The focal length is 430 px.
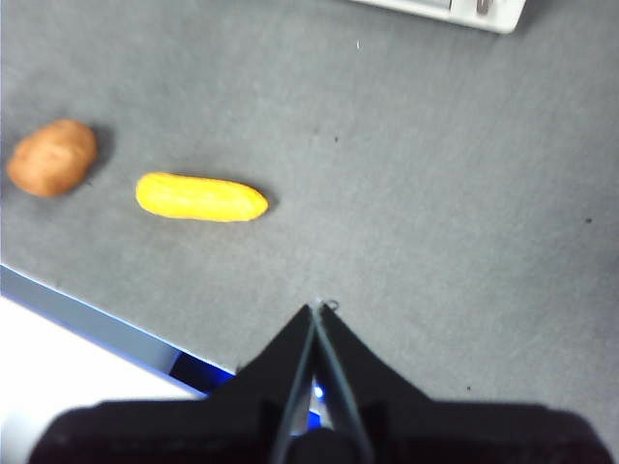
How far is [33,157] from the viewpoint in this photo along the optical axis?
443 millimetres

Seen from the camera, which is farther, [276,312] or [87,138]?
[87,138]

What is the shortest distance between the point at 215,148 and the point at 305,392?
0.405 meters

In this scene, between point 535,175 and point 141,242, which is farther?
point 141,242

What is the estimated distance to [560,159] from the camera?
41.3 cm

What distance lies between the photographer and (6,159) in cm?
51.6

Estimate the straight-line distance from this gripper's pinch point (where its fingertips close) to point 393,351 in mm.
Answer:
283

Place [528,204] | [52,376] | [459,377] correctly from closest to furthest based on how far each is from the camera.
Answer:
[459,377]
[528,204]
[52,376]

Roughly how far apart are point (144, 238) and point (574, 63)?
472mm

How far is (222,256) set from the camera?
1.456 feet

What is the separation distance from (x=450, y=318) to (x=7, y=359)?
453 mm

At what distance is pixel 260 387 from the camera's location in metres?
0.083

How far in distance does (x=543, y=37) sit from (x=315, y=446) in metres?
0.492

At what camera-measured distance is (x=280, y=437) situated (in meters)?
0.074

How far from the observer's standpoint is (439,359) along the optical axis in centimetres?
38.8

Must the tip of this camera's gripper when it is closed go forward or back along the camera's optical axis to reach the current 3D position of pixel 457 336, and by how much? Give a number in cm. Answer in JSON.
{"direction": "forward", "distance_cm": 25.6}

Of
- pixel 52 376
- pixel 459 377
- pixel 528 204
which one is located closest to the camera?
pixel 459 377

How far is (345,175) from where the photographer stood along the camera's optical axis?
17.48 inches

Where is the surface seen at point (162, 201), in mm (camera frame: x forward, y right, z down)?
(426, -151, -28)

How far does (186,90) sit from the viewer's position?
501 millimetres

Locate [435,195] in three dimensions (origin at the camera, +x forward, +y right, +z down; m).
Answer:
(0.424, 0.115, -0.034)

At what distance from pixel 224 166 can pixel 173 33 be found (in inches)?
7.54

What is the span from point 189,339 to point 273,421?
389 mm

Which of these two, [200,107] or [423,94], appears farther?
[200,107]

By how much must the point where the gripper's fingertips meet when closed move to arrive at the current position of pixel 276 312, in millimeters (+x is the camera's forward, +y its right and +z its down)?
(288, -40, 54)

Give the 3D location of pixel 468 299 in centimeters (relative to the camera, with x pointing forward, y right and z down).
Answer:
(39.6, 13.7, 6.2)

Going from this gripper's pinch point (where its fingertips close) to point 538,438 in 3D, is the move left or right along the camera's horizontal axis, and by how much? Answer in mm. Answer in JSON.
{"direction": "right", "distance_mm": 27}
